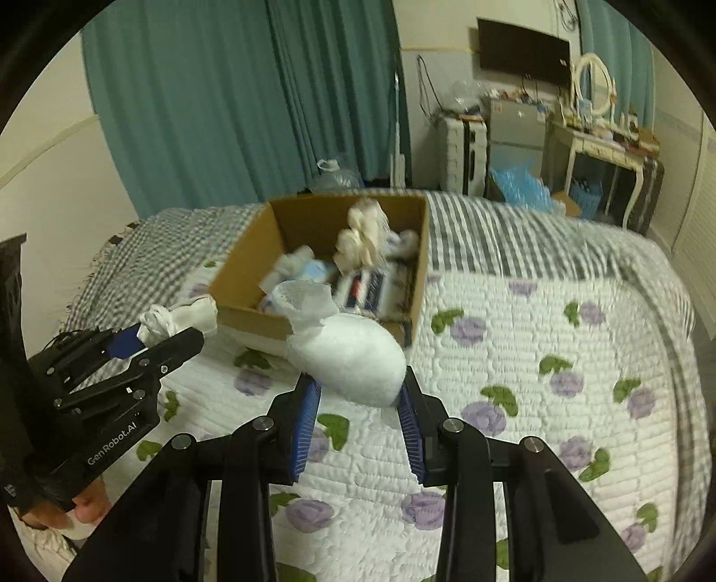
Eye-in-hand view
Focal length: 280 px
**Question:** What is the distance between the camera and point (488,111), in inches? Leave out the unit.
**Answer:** 49.0

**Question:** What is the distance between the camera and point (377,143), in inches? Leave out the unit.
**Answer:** 77.1

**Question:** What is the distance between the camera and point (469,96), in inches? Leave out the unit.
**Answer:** 50.7

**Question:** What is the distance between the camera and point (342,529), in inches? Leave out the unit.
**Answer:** 7.2

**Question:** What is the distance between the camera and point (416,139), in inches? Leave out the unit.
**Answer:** 71.1

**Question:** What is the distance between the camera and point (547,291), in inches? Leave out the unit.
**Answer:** 12.8

